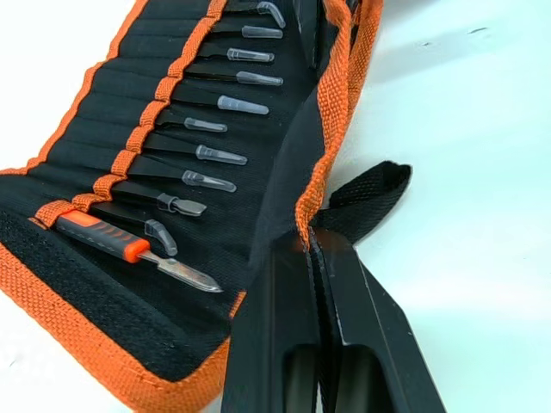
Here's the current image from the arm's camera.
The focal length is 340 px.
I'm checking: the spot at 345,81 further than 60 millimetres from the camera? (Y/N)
Y
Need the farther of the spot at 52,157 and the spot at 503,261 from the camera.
The spot at 52,157
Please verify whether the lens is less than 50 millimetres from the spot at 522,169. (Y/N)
N
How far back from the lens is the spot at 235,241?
125 millimetres
